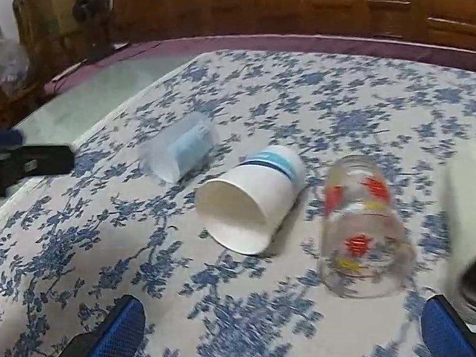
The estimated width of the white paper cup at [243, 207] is fifty-nine millimetres.
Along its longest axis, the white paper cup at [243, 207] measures ninety-nine millimetres.
